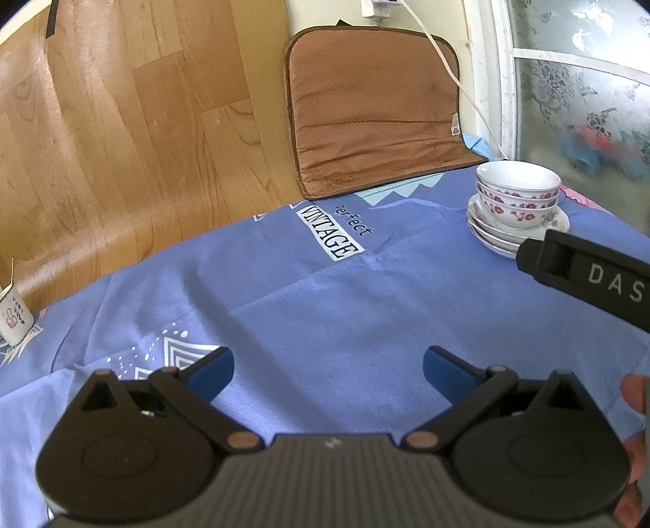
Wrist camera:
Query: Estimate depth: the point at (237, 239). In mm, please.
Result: 415 mm
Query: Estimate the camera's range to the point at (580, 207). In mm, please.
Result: 320 mm
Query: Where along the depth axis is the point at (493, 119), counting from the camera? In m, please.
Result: 0.584 m
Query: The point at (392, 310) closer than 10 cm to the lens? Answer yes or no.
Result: No
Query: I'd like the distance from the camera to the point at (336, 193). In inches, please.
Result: 18.6 in
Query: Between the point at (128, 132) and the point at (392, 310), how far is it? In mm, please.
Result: 494 mm
